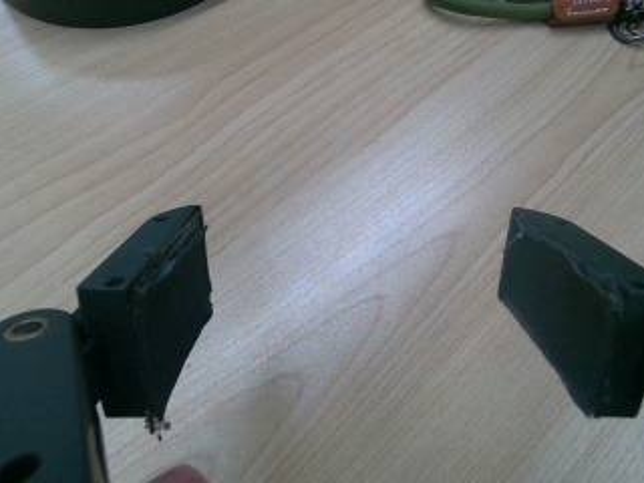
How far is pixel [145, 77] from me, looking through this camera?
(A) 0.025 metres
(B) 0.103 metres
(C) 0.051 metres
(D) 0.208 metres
(D)
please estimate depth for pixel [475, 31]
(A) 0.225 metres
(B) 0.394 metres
(A)
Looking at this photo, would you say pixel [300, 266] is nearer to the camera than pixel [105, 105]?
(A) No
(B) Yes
(B)
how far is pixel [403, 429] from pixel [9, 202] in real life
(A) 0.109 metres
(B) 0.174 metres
(B)
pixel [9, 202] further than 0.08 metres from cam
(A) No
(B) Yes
(B)
